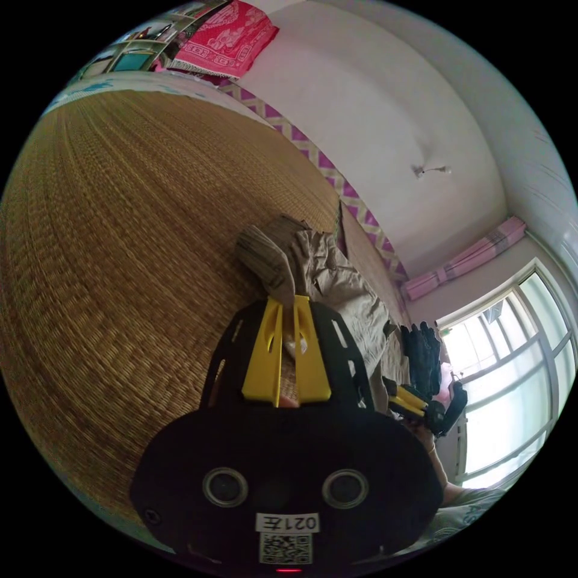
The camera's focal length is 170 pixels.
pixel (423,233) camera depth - 177 cm
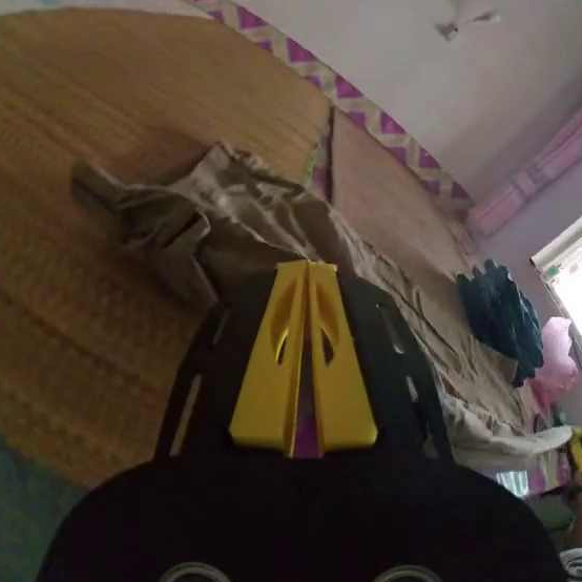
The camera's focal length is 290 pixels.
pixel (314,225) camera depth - 57 cm
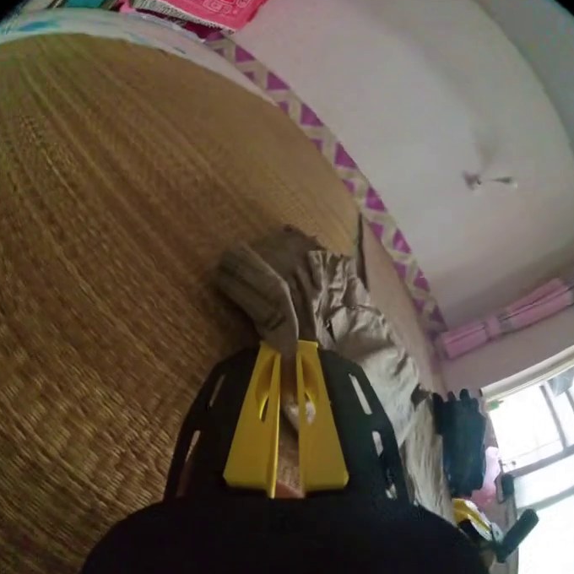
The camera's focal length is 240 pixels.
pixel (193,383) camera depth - 17 cm
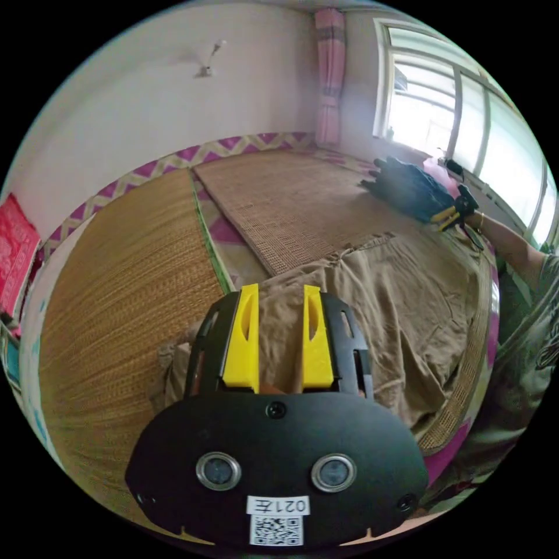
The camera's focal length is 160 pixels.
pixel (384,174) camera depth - 57 cm
